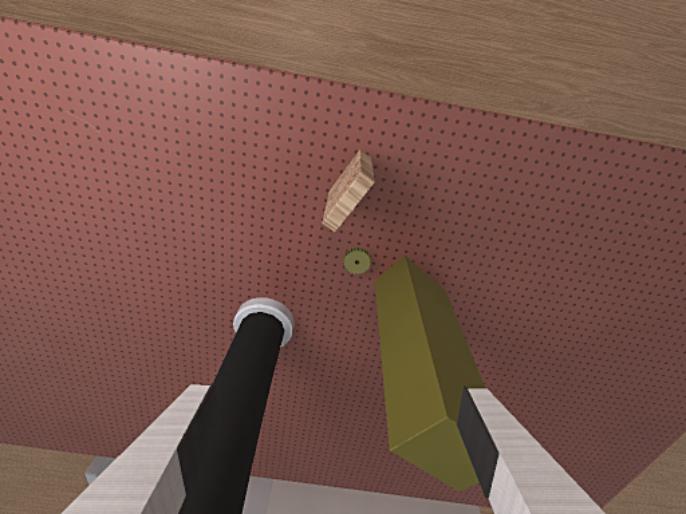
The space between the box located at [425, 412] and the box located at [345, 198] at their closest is 119 mm.
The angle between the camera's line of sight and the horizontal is 61°.
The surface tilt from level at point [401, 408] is 90°.
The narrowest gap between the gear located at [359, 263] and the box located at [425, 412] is 24 mm.
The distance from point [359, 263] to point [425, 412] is 229 mm.
